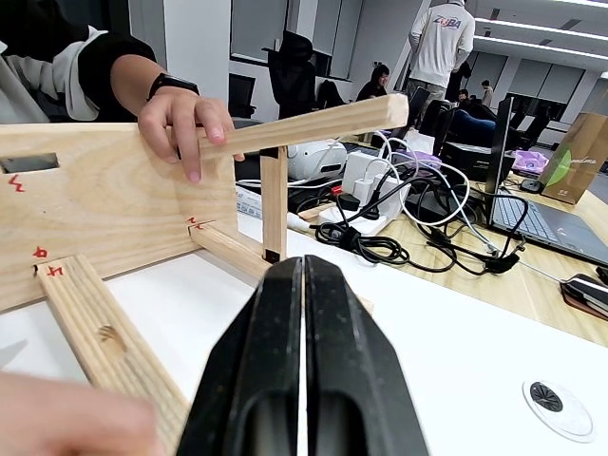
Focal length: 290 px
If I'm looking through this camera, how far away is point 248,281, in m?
That's 0.320 m.
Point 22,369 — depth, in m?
Its depth is about 0.201 m.
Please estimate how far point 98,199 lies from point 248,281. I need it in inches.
About 6.2 in apart.
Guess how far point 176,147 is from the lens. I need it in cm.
Around 27.8 cm.
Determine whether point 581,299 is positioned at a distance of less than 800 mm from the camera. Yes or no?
Yes
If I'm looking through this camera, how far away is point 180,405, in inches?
About 6.7 in.
